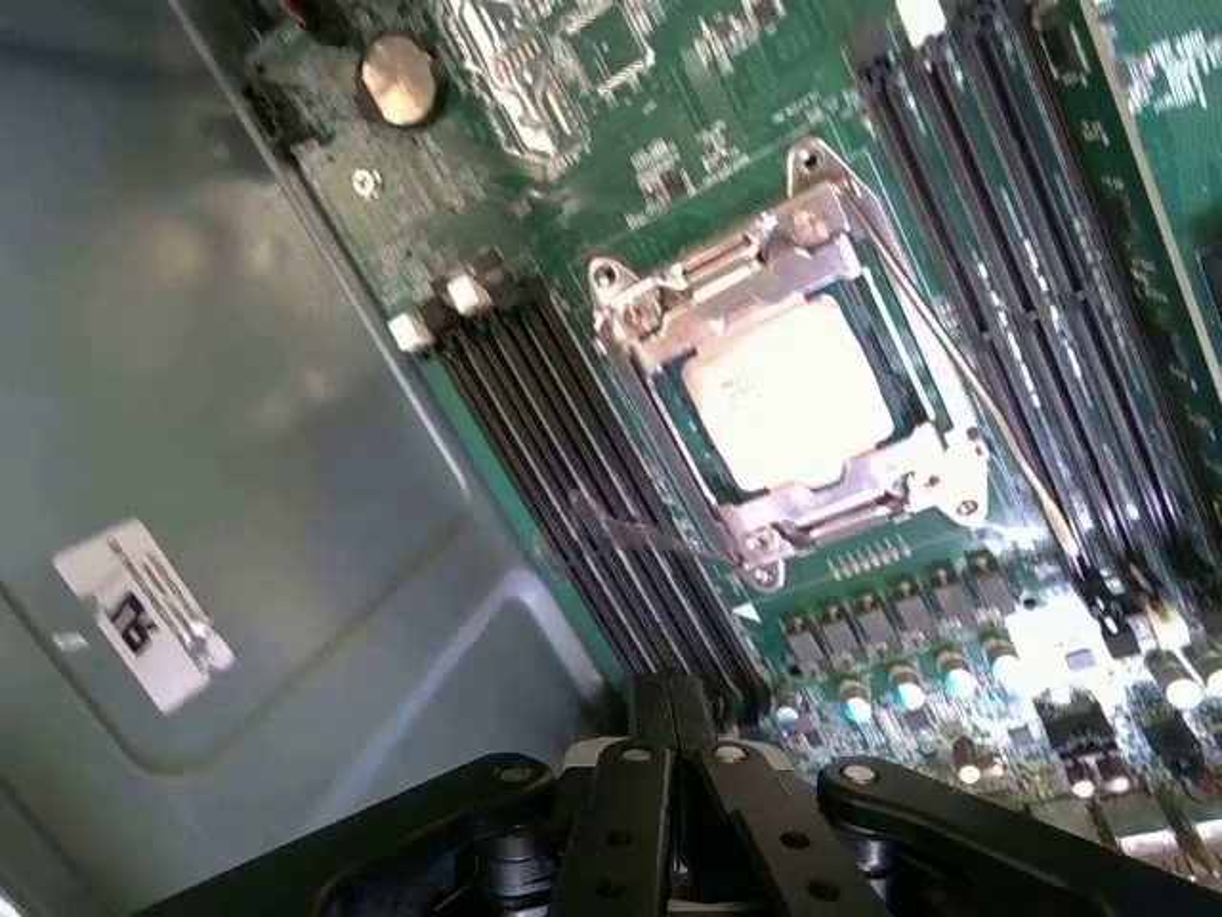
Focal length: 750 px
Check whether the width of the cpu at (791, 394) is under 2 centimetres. nope
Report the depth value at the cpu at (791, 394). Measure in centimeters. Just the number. 18.5
